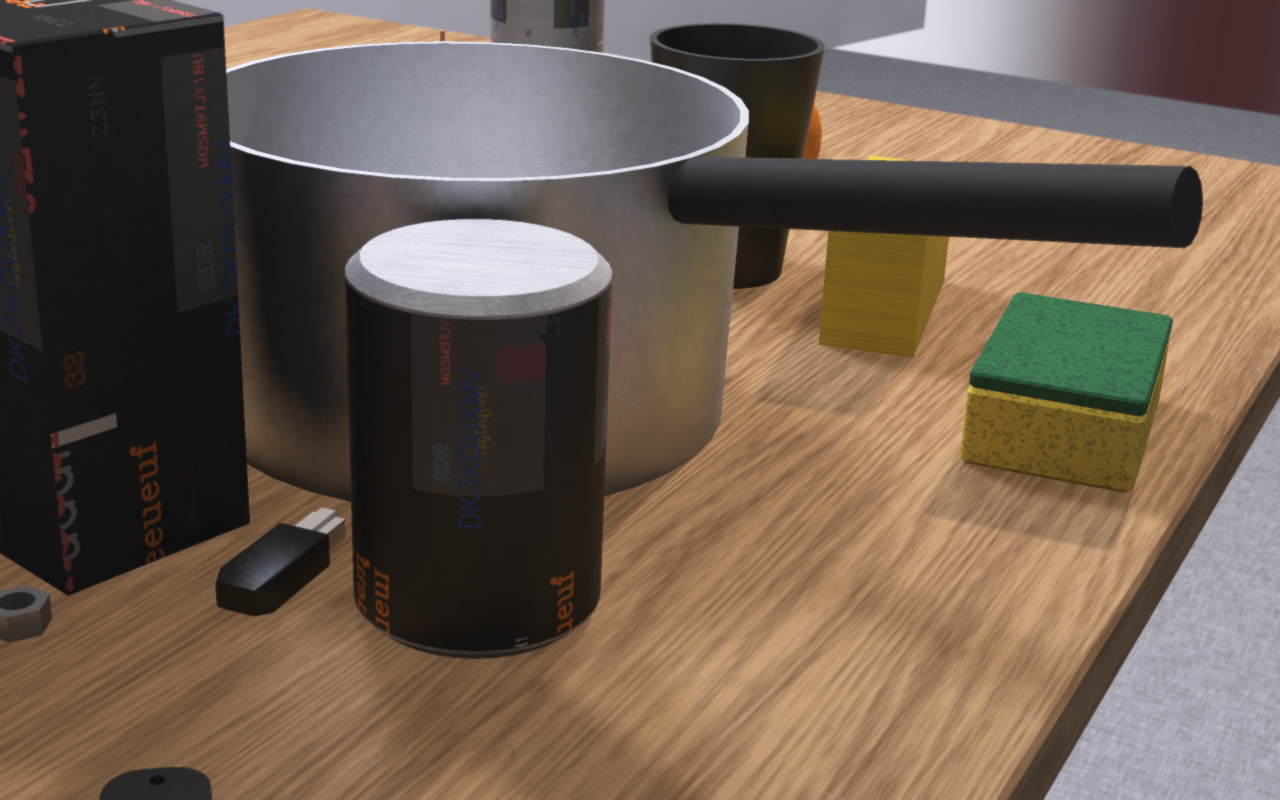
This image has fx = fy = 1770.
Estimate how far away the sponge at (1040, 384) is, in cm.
59.9
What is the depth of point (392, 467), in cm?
48.3
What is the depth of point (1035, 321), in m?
0.674
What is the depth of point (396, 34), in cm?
127.4
